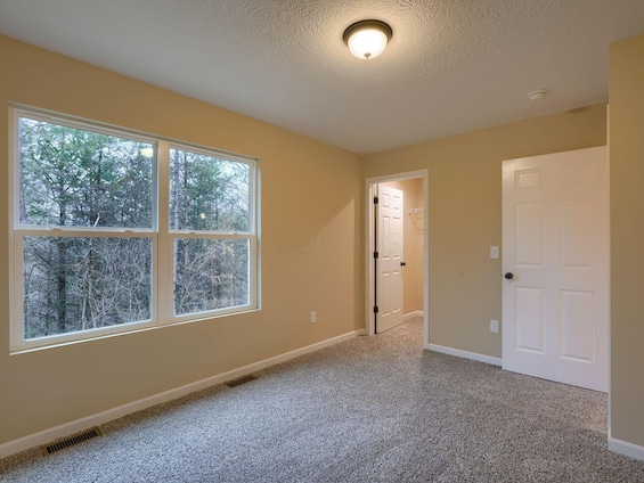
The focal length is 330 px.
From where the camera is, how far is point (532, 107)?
2.90 meters

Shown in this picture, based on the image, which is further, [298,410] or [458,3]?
[298,410]

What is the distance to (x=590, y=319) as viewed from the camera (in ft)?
9.04

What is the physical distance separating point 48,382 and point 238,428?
3.96 feet

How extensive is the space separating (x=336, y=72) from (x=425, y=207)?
6.75 ft

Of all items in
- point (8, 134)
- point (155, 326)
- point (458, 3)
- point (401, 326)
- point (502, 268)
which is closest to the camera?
point (458, 3)

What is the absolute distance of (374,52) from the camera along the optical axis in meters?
1.93

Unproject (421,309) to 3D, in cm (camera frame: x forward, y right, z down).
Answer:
(568, 170, 116)

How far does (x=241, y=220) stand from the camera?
10.7 ft

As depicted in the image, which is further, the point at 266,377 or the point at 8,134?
the point at 266,377

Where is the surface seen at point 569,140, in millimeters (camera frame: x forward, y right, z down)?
(2952, 2211, -901)

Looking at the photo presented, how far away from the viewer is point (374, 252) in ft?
14.8

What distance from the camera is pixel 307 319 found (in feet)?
12.3

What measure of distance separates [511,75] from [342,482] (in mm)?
2785

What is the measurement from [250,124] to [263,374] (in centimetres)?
236

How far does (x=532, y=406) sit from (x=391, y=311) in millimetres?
2400

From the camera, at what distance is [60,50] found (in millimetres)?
2118

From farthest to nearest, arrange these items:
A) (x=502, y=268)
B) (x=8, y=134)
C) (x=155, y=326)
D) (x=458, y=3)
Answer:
1. (x=502, y=268)
2. (x=155, y=326)
3. (x=8, y=134)
4. (x=458, y=3)

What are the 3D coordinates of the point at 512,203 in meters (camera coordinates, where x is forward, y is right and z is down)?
(3.18, 1.83, -0.37)

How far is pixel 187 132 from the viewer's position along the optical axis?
2756 millimetres

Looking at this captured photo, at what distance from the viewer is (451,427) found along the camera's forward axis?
7.18ft

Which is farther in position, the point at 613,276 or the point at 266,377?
the point at 266,377

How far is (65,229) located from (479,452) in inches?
115
